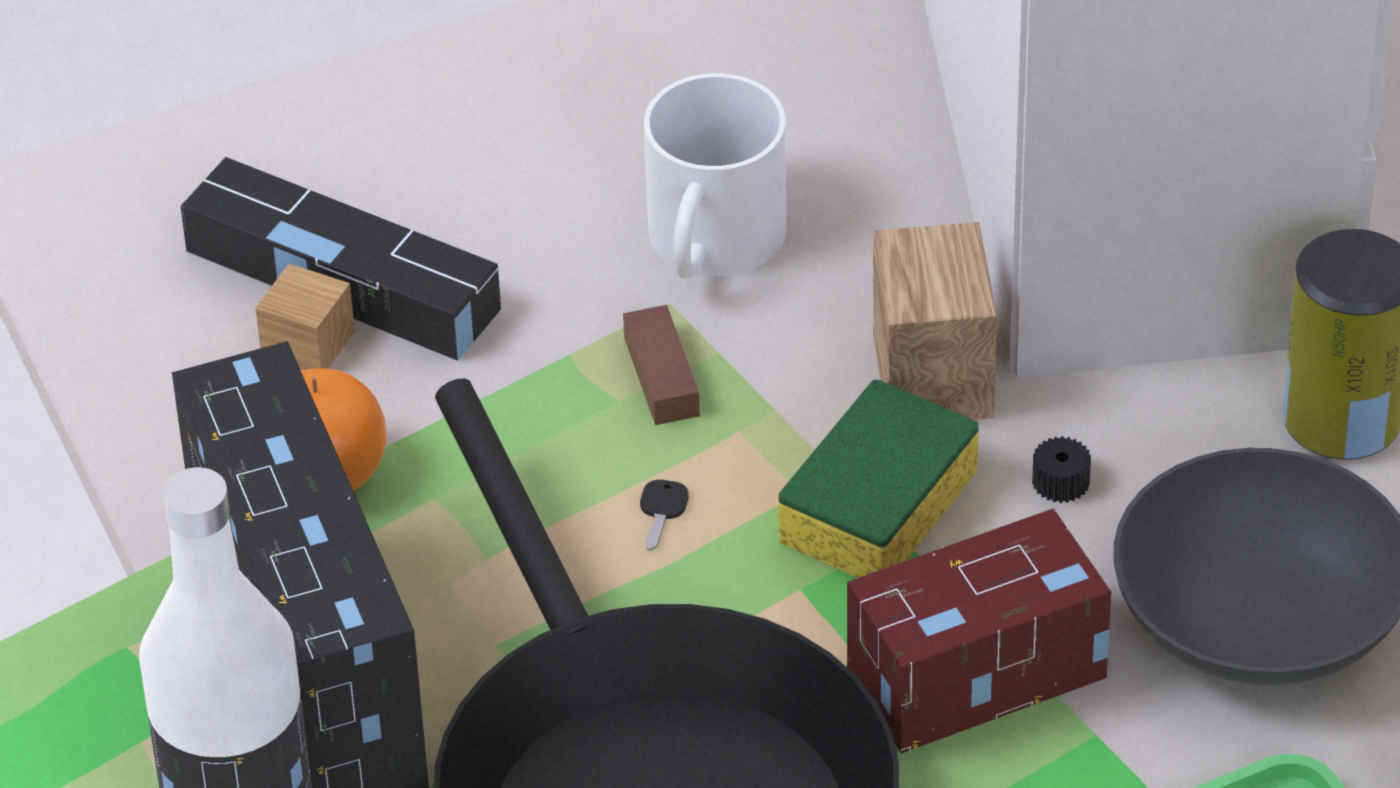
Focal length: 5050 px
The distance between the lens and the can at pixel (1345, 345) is 2.74 metres.
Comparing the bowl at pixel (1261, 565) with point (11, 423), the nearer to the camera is the bowl at pixel (1261, 565).
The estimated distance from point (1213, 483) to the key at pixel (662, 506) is 0.30 metres.
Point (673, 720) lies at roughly 2.68 metres from the camera.
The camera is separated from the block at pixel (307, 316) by 2.84 metres.
